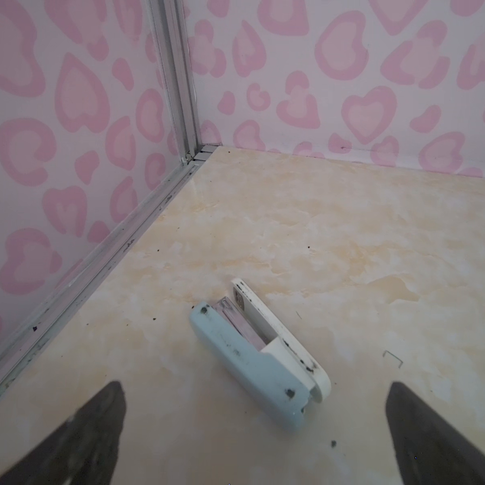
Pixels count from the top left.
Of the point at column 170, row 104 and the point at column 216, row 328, the point at column 170, row 104 is higher.
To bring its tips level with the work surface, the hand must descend 0.098 m.
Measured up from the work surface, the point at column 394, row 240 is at 0.000 m.
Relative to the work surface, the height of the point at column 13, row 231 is 0.035 m.
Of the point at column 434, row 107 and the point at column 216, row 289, the point at column 434, row 107 is higher.
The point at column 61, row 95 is 0.118 m above the work surface.
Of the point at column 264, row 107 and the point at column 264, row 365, the point at column 264, row 365 is lower.
